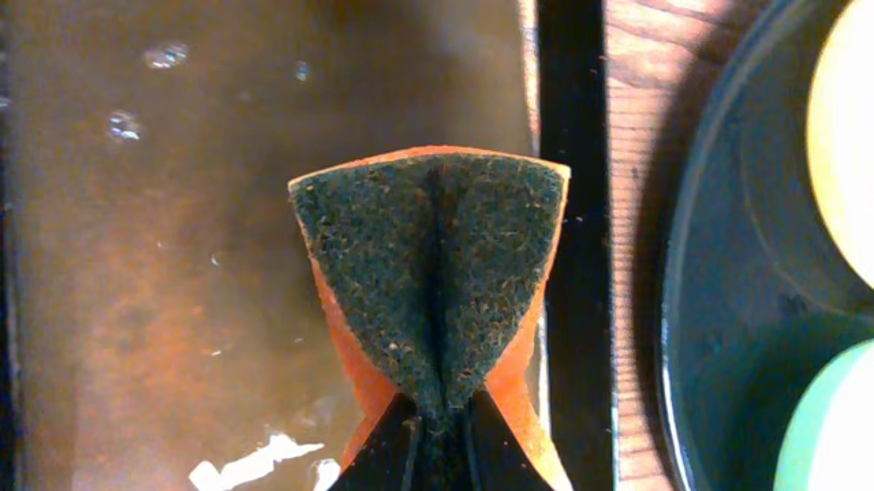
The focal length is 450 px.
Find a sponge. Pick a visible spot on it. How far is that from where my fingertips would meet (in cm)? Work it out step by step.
Where the fingertips would meet: pixel (435, 403), depth: about 9.5 cm
Sponge: pixel (429, 220), depth: about 9.2 cm
Ahead = object depth - fingertip depth = 9.2 - 9.5 = -0.3 cm
Right of the fingertips: about -0.1 cm
Down from the fingertips: about -3.9 cm
Straight-line distance = sqrt(ahead^2 + right^2 + down^2) = sqrt((-0.3)^2 + (-0.1)^2 + (-3.9)^2) = 3.9 cm
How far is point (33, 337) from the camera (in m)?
0.132
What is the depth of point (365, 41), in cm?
15.4
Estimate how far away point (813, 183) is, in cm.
20.0
